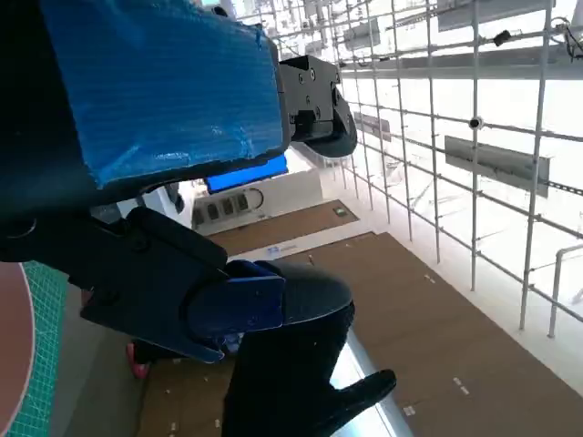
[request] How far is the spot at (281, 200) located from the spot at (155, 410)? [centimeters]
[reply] 311.6 centimeters
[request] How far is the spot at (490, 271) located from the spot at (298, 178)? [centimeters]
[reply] 264.0 centimeters
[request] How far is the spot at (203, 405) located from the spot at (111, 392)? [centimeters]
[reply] 56.8 centimeters
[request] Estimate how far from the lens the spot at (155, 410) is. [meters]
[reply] 2.320 meters
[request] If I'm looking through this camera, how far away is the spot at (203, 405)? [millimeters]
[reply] 2293 millimeters
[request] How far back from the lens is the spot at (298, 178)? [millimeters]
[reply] 4935 millimeters
